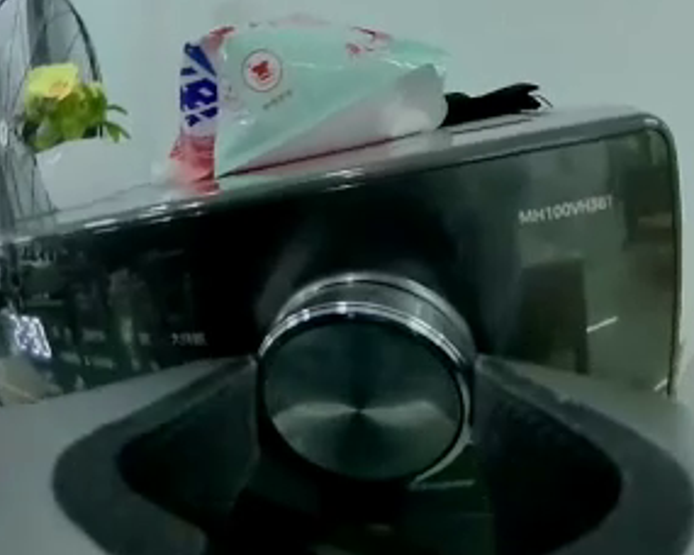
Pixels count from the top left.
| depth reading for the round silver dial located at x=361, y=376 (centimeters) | 10.0 |
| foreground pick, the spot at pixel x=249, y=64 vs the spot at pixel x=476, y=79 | spot at pixel x=249, y=64 |
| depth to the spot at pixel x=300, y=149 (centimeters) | 21.6 |
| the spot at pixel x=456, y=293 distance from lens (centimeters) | 10.7 |
